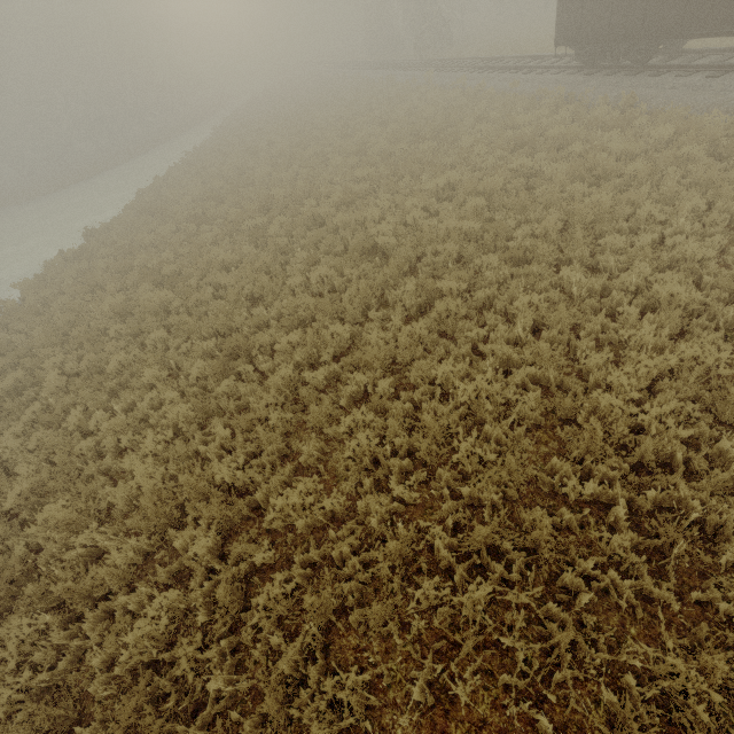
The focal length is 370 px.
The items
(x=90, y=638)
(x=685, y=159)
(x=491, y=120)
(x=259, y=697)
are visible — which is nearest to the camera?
(x=259, y=697)

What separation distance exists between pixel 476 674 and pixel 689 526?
2.86 meters

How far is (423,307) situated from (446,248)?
1783mm

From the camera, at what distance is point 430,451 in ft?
18.2

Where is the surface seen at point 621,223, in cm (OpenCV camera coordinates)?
(546, -310, 789)

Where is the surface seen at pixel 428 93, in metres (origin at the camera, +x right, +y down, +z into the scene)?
(3.54, -15.80, 21.20)

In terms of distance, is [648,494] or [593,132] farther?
[593,132]

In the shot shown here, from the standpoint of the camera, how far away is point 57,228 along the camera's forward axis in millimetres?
26156

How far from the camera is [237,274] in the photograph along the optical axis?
10.7 m

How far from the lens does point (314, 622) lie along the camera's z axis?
411 centimetres

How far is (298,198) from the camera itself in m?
14.6

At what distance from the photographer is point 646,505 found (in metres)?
4.14

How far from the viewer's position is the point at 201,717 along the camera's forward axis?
152 inches

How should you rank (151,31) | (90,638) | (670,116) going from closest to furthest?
1. (90,638)
2. (670,116)
3. (151,31)

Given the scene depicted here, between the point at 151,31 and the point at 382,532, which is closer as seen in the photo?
the point at 382,532

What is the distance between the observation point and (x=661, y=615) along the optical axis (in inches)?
139

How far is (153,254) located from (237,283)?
6730 mm

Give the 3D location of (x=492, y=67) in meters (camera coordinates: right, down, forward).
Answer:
(6.94, -16.57, 20.28)

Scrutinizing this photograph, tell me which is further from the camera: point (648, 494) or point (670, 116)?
point (670, 116)

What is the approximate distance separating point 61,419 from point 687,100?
19.2 metres

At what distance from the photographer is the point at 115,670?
14.6ft

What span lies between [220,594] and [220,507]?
1219mm
